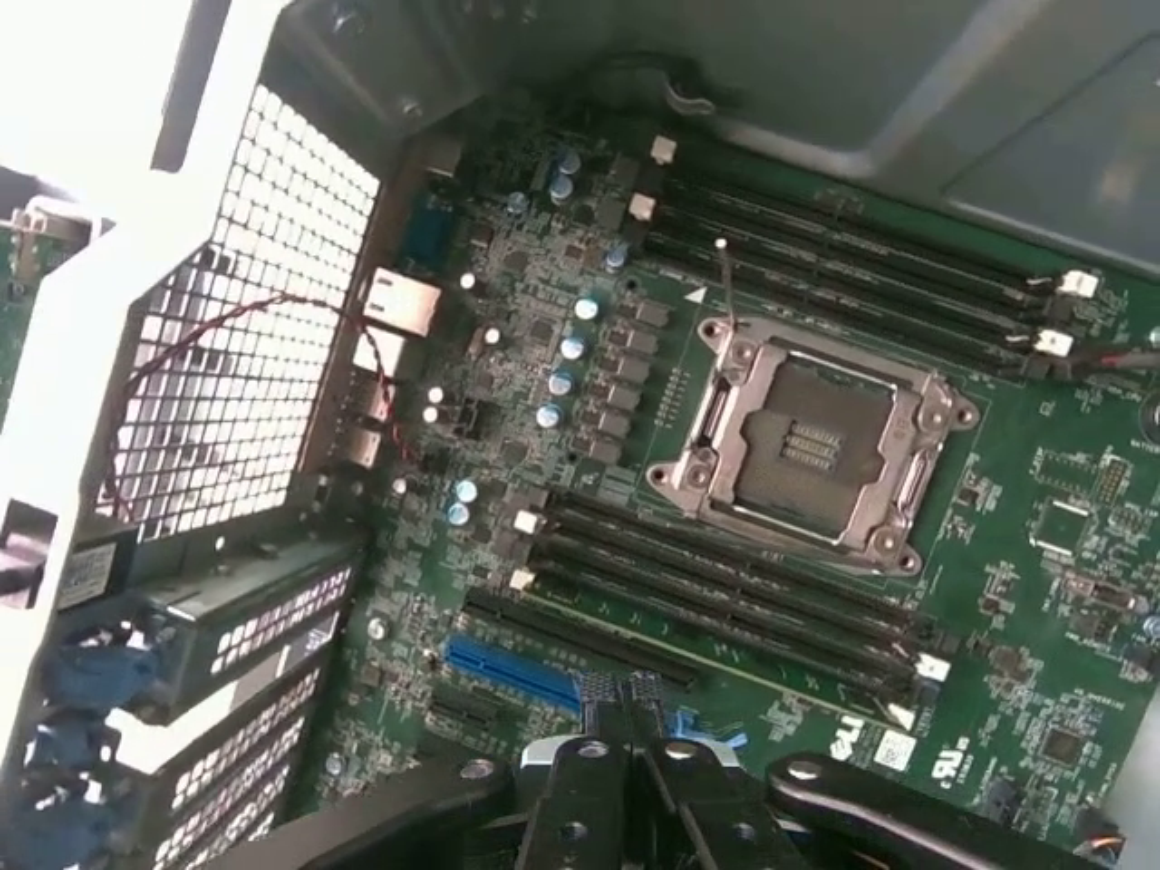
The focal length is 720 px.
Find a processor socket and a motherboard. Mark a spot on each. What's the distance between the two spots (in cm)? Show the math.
Processor socket: pixel (816, 439), depth ≈ 25.5 cm
Motherboard: pixel (754, 430), depth ≈ 25.6 cm
Gap across the image ≈ 2.2 cm
Depth gap = 25.6 - 25.5 = 0.1 cm
Distance = √(gap across the image² + depth gap²) = √(2.2² + 0.1²) = 2.2 cm
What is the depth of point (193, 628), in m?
0.170
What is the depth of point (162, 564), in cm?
18.2
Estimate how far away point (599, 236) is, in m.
0.261
